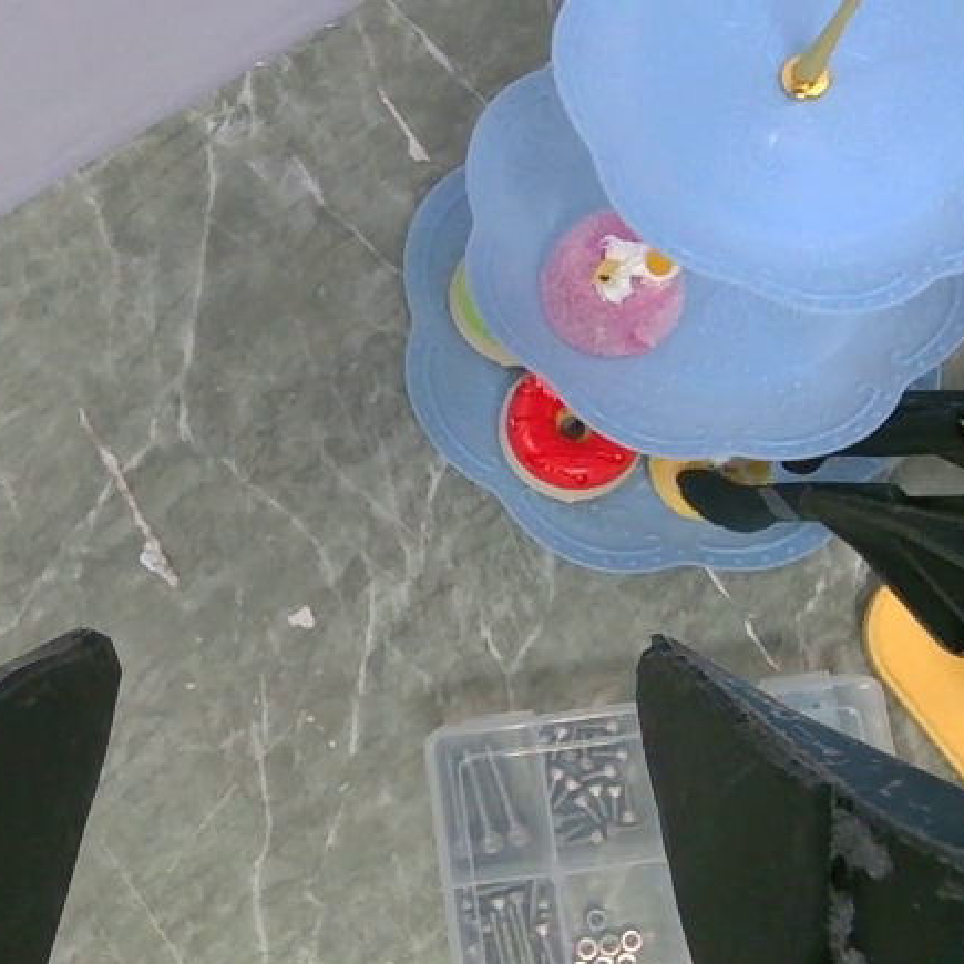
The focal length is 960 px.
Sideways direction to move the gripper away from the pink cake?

left

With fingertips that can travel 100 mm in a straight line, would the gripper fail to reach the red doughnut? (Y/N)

Y

